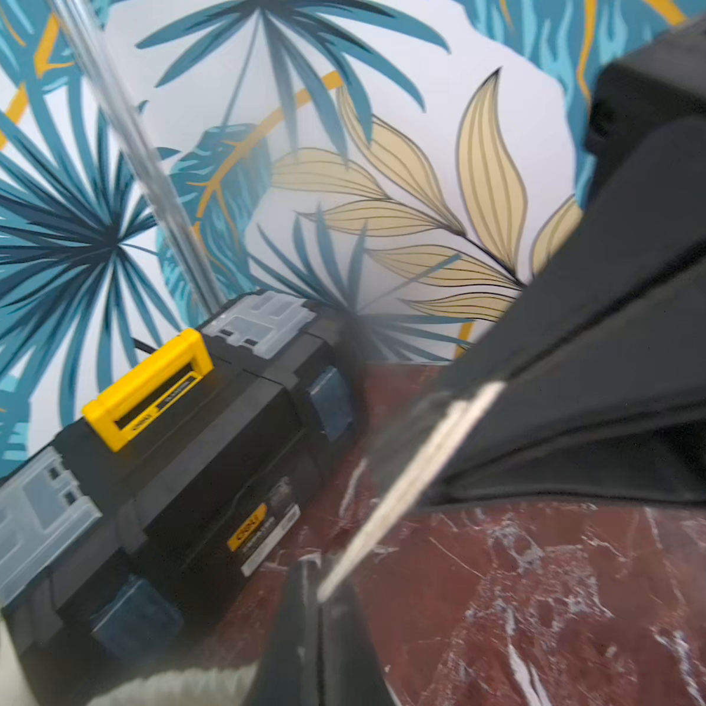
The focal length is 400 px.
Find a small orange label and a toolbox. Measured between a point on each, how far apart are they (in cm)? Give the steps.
Small orange label: pixel (255, 520), depth ≈ 41.2 cm
Toolbox: pixel (117, 540), depth ≈ 31.0 cm
Gap in the image plane ≈ 9.6 cm
Depth gap = 41.2 - 31.0 = 10.2 cm
Total distance = √(gap in the image plane² + depth gap²) = √(9.6² + 10.2²) = 14.0 cm
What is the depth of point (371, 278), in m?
0.627
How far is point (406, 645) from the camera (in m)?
0.357
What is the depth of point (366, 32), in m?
0.434
